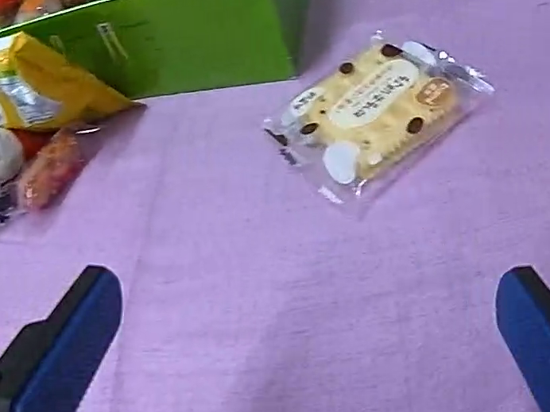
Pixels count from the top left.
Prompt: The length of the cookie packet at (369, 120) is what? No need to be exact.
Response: 89 mm

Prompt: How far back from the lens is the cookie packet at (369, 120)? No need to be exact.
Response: 208 mm

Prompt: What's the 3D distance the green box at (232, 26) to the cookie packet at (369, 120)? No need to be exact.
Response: 84 mm

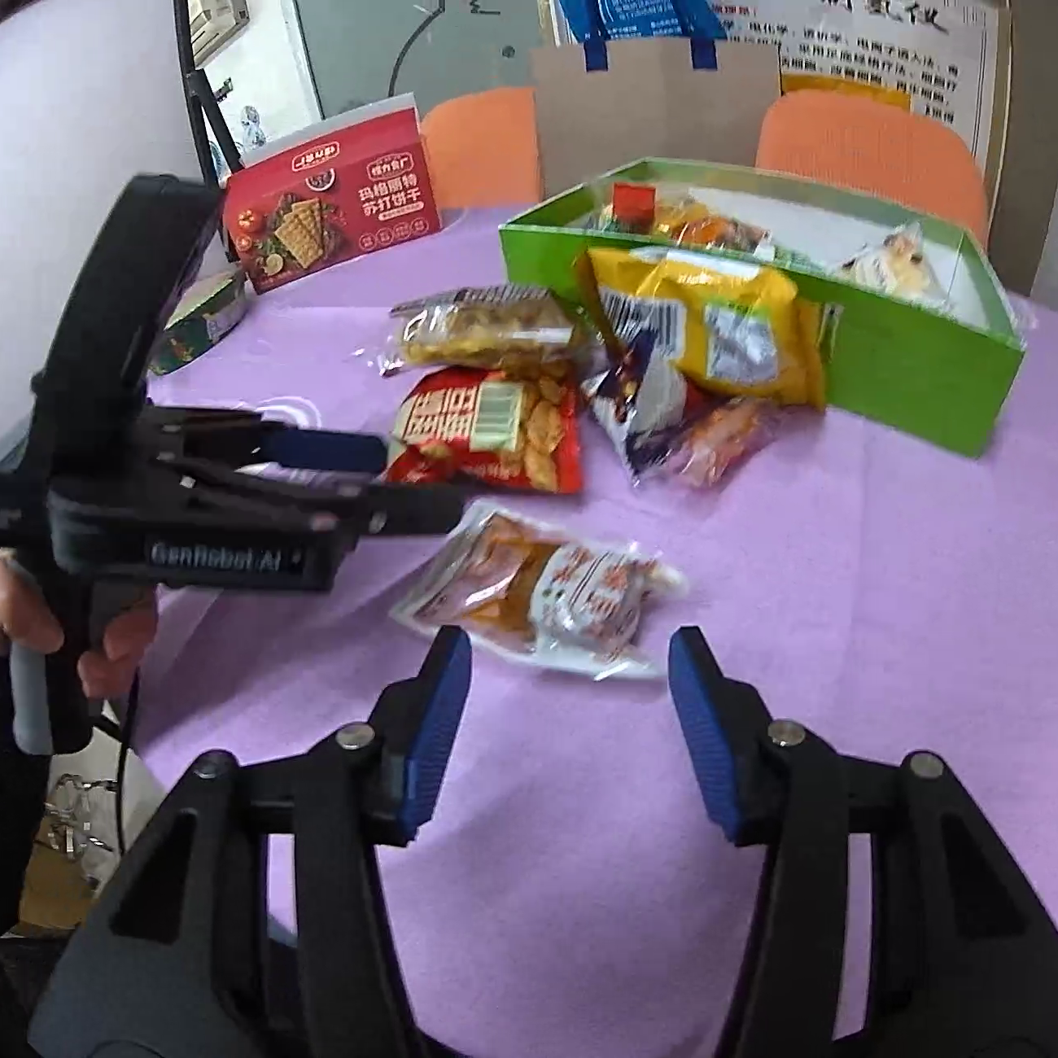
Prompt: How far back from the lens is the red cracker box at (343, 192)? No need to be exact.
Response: 405 mm

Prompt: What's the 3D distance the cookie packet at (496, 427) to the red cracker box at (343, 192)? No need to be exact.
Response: 422 mm

